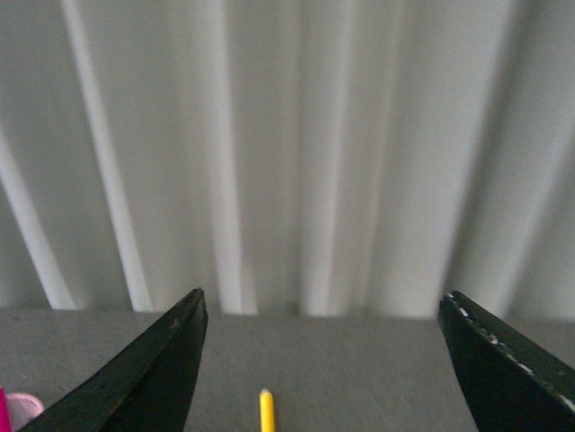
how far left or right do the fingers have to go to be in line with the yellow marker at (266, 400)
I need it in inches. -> 1.4 in to the left
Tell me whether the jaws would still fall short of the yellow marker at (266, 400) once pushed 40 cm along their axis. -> no
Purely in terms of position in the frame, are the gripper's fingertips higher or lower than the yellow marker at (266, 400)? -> higher
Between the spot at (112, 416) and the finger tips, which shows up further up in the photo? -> the finger tips
